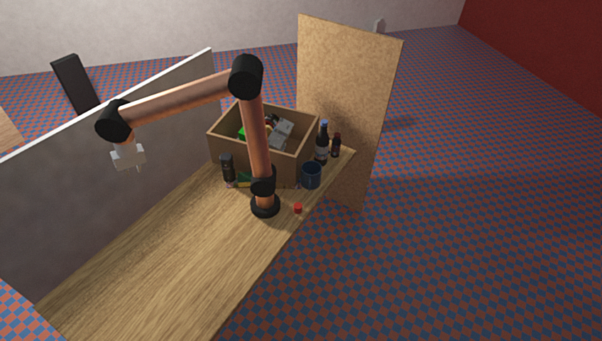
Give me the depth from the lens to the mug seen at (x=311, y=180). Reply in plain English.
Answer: Looking through the camera, the mug seen at (x=311, y=180) is about 1.37 meters away.
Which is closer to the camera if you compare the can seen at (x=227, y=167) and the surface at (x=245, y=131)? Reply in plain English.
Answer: Depth-wise, of the can seen at (x=227, y=167) and the surface at (x=245, y=131), the nearer is the surface at (x=245, y=131).
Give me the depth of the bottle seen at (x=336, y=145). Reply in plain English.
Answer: The picture puts the bottle seen at (x=336, y=145) at a depth of 1.52 meters.
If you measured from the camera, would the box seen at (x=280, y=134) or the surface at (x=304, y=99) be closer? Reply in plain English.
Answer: Of the box seen at (x=280, y=134) and the surface at (x=304, y=99), the one in front from the camera's view is the box seen at (x=280, y=134).
